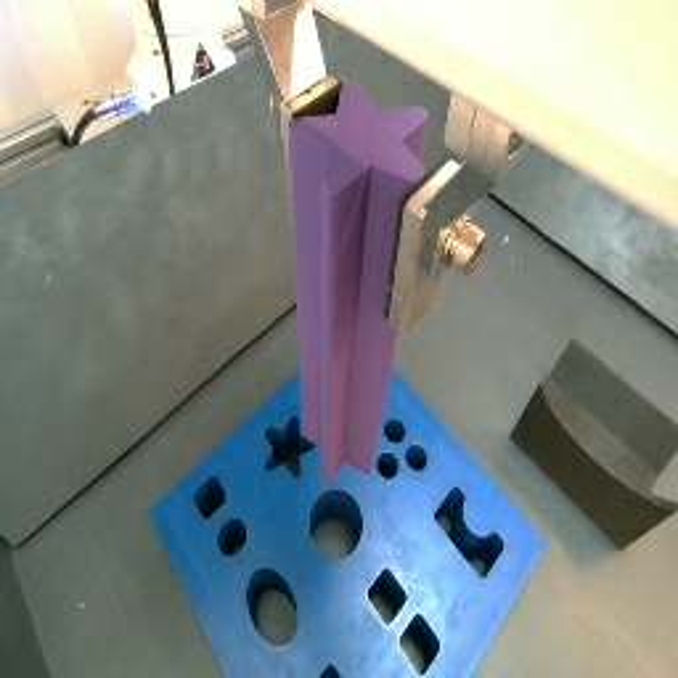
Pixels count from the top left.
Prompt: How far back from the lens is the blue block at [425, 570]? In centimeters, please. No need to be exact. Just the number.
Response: 31

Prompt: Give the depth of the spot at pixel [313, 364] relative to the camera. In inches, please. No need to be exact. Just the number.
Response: 7

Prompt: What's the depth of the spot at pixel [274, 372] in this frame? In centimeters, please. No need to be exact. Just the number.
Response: 46

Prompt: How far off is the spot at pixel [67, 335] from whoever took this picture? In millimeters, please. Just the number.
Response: 371

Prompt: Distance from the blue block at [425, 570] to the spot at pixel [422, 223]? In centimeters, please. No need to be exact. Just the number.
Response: 26

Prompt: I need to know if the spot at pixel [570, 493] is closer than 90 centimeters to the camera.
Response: Yep.

